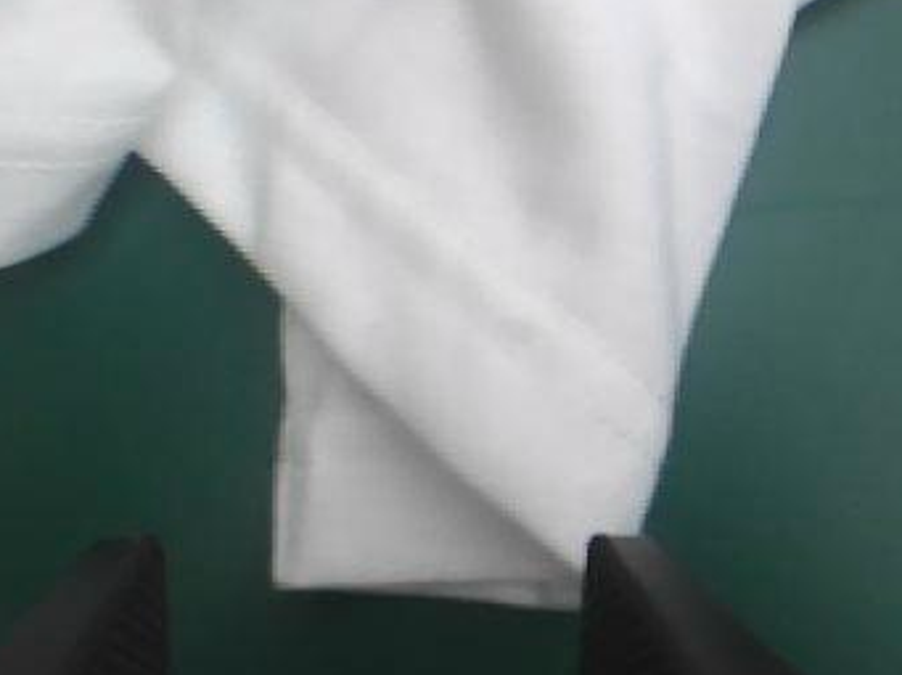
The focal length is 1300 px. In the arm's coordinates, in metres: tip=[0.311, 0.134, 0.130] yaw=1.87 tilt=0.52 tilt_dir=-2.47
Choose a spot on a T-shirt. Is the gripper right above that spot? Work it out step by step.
T-shirt: at (408, 483)
Going straight down, the gripper lands at: (428, 585)
Gap right in the image: about -0.002 m
Gap up in the image: about 0.013 m
Image right, in the arm's axes = (cos(yaw), sin(yaw)) = (cos(1.87), sin(1.87)) = (-0.295, 0.956)
Image up, in the arm's axes = (-sin(yaw), cos(yaw)) = (-0.956, -0.295)
Move = gap right * image right + gap up * image up = -0.002 * (-0.295, 0.956) + 0.013 * (-0.956, -0.295) = (-0.012, -0.006) m
Goal = tip + move = (0.311, 0.134) + (-0.012, -0.006) = (0.299, 0.128) m
Distance to move = sqrt((-0.012)^2 + (-0.006)^2) = 0.013 m
Lined up (within 0.02 m)? 0.013 < 0.02, so yes
